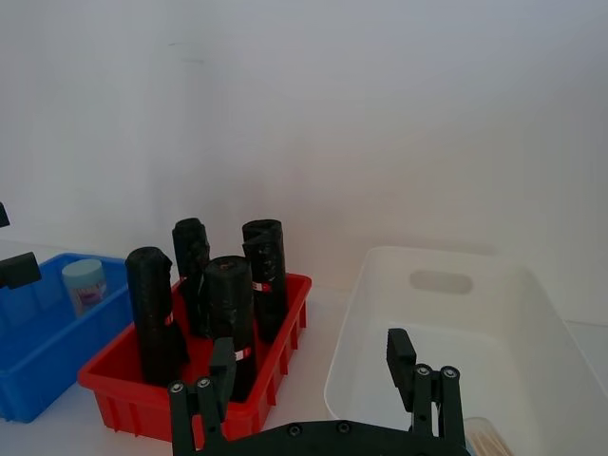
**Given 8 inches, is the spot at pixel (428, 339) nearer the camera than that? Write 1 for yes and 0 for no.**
0

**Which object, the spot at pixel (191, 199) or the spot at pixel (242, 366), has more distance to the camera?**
the spot at pixel (191, 199)

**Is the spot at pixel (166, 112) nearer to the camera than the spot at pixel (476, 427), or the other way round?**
the spot at pixel (476, 427)

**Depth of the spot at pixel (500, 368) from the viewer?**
16.8 inches

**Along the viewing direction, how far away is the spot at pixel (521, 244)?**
20.0 inches

